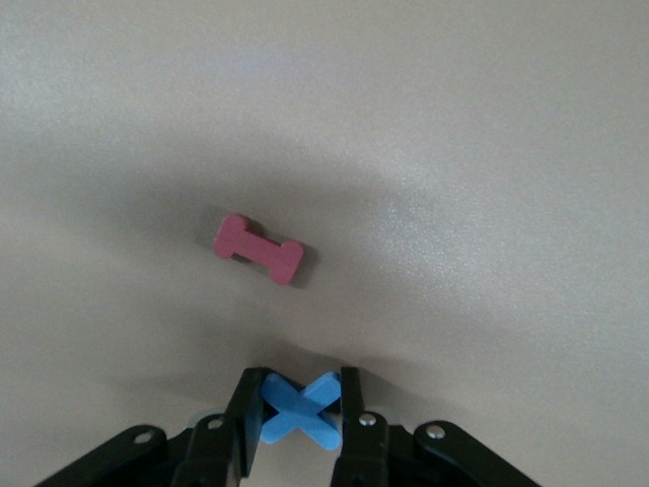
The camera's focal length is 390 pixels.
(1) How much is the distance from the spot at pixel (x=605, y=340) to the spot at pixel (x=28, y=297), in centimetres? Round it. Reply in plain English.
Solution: 23 cm
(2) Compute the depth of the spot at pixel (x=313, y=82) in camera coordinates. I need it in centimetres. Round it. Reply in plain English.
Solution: 14 cm from the camera.
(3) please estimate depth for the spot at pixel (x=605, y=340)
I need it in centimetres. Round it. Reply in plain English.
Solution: It's roughly 15 cm from the lens.
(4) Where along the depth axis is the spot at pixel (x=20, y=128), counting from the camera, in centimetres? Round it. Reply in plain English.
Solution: It's about 14 cm away.
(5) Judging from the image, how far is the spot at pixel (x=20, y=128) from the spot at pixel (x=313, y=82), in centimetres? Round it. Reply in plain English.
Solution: That's roughly 11 cm.
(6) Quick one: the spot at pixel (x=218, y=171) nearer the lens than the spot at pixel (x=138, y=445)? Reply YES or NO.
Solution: NO.
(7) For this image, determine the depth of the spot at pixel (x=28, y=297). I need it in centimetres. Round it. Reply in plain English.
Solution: It's about 15 cm away.
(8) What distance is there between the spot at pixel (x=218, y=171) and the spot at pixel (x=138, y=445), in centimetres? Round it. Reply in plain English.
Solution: Roughly 9 cm.
